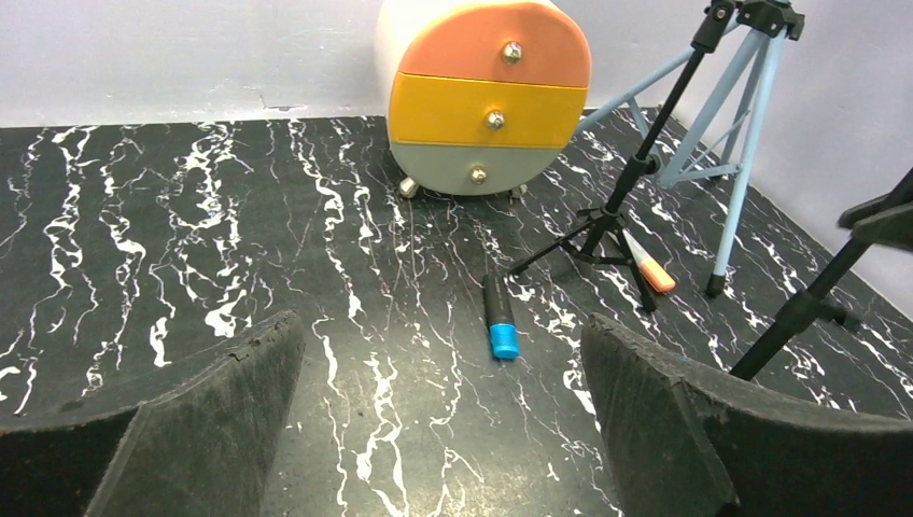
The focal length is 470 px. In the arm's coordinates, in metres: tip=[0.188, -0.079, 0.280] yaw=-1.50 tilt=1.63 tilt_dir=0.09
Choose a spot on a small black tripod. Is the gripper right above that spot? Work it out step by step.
Small black tripod: pixel (603, 218)
Spot straight below the gripper: below the picture
Error right in the picture ≈ 0.215 m
Error up in the picture ≈ 0.302 m
Picture right, in the arm's axes = (cos(yaw), sin(yaw)) = (cos(-1.50), sin(-1.50)) = (0.071, -0.997)
Picture up, in the arm's axes = (-sin(yaw), cos(yaw)) = (0.997, 0.071)
Move = error right × picture right + error up × picture up = 0.215 × (0.071, -0.997) + 0.302 × (0.997, 0.071) = (0.316, -0.193) m
Target = tip + move = (0.188, -0.079) + (0.316, -0.193) = (0.504, -0.272) m
Distance to move = √(0.316² + (-0.193)²) = 0.370 m
Lined up (within 0.02 m)? 0.370 ≥ 0.02, so no
